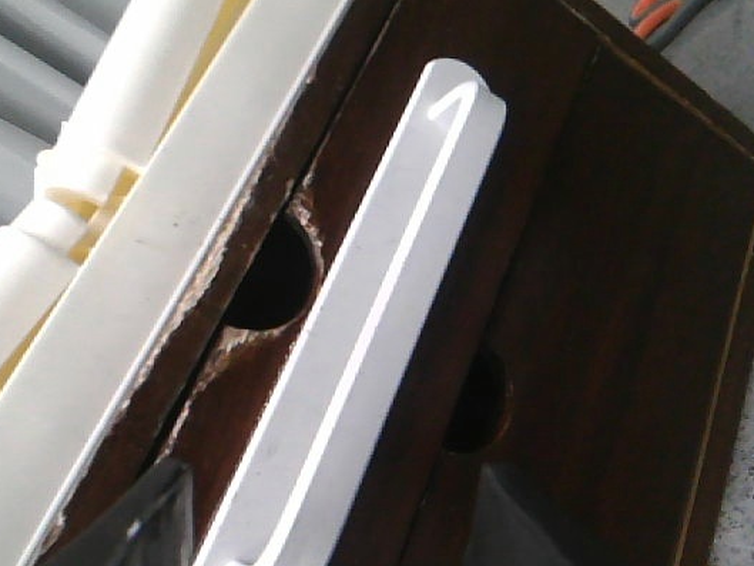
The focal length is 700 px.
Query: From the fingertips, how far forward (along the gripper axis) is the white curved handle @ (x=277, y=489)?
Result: Approx. 0.059 meters.
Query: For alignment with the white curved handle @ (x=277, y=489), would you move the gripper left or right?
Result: Should be left.
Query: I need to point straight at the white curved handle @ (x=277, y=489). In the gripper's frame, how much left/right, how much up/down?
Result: The gripper should go 0.013 meters to the left and 0.037 meters down.
